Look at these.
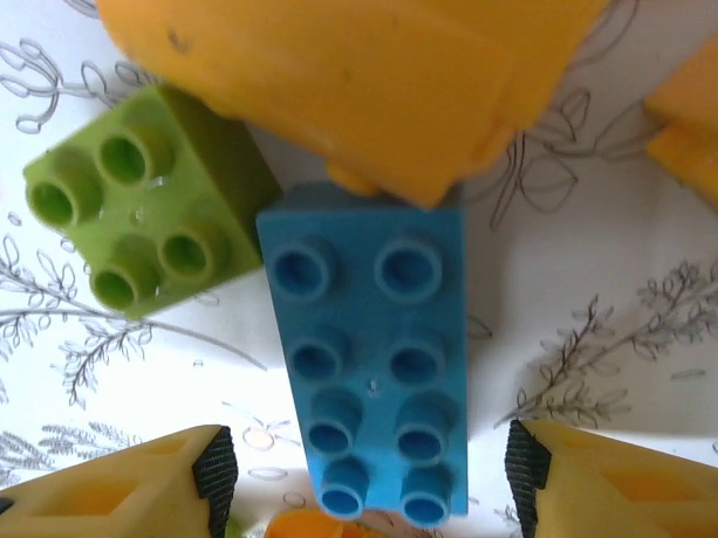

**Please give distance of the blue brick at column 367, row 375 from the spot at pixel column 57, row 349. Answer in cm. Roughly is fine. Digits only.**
9

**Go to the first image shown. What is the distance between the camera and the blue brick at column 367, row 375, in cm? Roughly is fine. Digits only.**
8

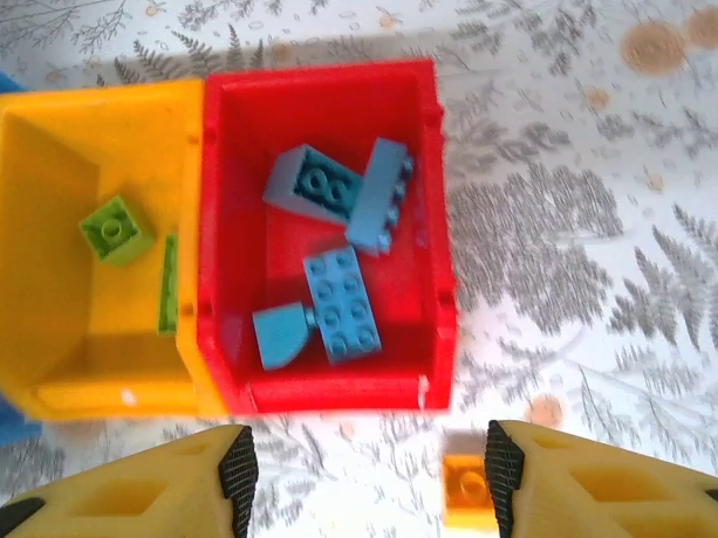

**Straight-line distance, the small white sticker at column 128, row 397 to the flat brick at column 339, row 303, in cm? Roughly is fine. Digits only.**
13

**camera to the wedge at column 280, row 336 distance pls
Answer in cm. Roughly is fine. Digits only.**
25

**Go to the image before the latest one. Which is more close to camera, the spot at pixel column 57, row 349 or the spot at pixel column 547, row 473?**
spot at pixel column 547, row 473

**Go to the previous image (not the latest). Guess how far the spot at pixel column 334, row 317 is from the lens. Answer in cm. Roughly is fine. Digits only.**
7

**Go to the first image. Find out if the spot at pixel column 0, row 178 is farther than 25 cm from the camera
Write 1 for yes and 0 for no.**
0

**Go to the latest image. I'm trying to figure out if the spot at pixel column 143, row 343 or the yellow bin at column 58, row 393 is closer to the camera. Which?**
yellow bin at column 58, row 393

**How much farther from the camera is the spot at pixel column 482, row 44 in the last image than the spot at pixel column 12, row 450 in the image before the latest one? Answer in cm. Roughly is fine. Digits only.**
17

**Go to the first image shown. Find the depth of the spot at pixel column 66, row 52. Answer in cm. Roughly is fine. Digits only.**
9

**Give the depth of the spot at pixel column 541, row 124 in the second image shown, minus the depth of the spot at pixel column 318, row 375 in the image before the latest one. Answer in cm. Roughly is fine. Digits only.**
22

